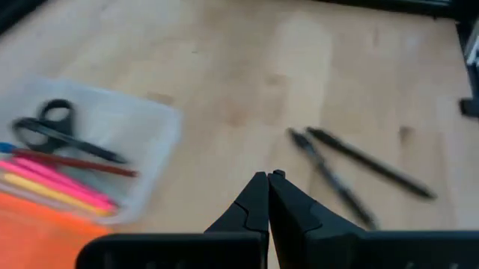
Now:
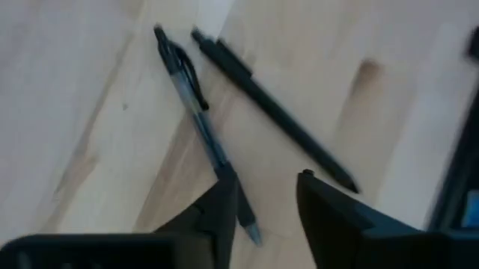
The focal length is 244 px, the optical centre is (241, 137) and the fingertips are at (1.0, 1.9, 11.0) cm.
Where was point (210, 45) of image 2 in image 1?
[318, 131]
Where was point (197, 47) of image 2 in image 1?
[310, 134]
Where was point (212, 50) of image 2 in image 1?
[320, 133]
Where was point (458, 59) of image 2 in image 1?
[458, 117]
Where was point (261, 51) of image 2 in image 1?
[342, 131]
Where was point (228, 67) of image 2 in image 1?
[328, 141]
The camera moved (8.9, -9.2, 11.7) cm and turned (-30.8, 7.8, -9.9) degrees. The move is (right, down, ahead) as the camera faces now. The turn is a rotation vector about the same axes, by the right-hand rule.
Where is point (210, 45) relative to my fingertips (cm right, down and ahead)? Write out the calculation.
Same point in image 1: (318, 131)
Lens distortion: small
Without the rotation = (318, 131) rotated by (30.8, -7.8, 9.9) degrees = (304, 0)
Parallax in x = 304 − 210 = 94 px
Pixels from centre = 304 − 241 = 63 px
Depth = (focal length × move right − pixels from centre × move ahead) ÷ parallax = (244 × 8.9 − 63 × 11.7) ÷ 94 = (2171.6 − 737.1) ÷ 94 = 1434.5 ÷ 94 = 15.3 cm
Right of the camera = (x − centre x) × depth ÷ focal length = (210 − 241) × 15.3 ÷ 244 = -1.9 cm
Down from the camera = (y − centre y) × depth ÷ focal length = (45 − 137) × 15.3 ÷ 244 = -5.8 cm
Offset = (right, down, depth) − fingertips = (-1.9, -5.8, 15.3) − (1.0, 1.9, 11.0) = (-2.9, -7.7, 4.3) cm
Between the fingers? no
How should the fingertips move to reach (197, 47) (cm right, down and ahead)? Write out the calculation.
Same point in image 1: (310, 134)
Lens distortion: small
Without the rotation = (310, 134) rotated by (30.8, -7.8, 9.9) degrees = (294, 2)
Parallax in x = 294 − 197 = 97 px
Pixels from centre = 294 − 241 = 53 px
Depth = (focal length × move right − pixels from centre × move ahead) ÷ parallax = (244 × 8.9 − 53 × 11.7) ÷ 97 = (2171.6 − 620.1) ÷ 97 = 1551.5 ÷ 97 = 16.0 cm
Right of the camera = (x − centre x) × depth ÷ focal length = (197 − 241) × 16.0 ÷ 244 = -2.9 cm
Down from the camera = (y − centre y) × depth ÷ focal length = (47 − 137) × 16.0 ÷ 244 = -5.9 cm
Offset = (right, down, depth) − fingertips = (-2.9, -5.9, 16.0) − (1.0, 1.9, 11.0) = (-3.9, -7.8, 5.0) cm
Between the fingers? no
